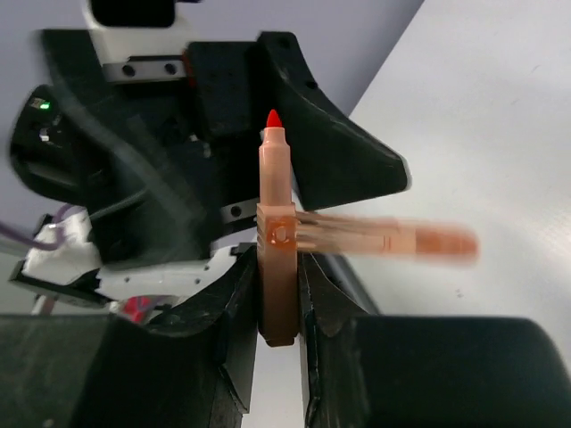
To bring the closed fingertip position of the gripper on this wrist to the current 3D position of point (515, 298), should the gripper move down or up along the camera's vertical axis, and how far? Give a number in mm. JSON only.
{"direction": "down", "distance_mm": 56}

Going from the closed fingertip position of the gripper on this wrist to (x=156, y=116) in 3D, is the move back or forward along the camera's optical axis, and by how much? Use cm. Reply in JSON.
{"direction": "forward", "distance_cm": 2.8}

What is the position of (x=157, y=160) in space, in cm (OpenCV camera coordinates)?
(-4.2, -1.6, 10.8)

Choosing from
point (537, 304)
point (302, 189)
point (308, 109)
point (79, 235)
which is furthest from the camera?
point (79, 235)

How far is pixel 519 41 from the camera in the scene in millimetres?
391

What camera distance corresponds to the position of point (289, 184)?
12.1 cm

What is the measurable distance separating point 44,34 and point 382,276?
0.40m

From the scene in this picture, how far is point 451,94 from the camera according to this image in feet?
1.48

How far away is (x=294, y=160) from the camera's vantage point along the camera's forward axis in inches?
7.35

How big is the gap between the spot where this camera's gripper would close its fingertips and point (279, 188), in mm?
40

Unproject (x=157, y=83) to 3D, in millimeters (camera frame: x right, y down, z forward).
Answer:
(-68, -64, 173)

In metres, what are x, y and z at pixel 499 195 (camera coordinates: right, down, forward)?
(0.206, -0.016, 0.347)

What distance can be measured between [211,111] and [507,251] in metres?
0.29

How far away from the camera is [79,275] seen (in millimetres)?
418

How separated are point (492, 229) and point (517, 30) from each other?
243mm

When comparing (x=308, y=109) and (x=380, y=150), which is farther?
(x=308, y=109)

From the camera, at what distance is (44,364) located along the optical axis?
31 millimetres

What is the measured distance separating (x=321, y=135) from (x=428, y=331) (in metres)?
0.14

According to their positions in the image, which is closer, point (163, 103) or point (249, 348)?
point (249, 348)

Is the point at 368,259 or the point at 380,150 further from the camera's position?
the point at 368,259

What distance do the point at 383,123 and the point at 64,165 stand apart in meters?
0.46

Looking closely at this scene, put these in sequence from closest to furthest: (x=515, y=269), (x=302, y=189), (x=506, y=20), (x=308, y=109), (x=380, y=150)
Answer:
(x=380, y=150) < (x=308, y=109) < (x=302, y=189) < (x=515, y=269) < (x=506, y=20)

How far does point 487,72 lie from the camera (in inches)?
16.28

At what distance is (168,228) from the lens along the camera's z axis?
10.9 centimetres

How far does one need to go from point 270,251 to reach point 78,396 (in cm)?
8.8

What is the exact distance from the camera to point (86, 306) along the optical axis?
0.47m

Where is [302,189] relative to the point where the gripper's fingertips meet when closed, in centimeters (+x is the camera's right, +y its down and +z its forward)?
(1.1, -3.1, 4.0)
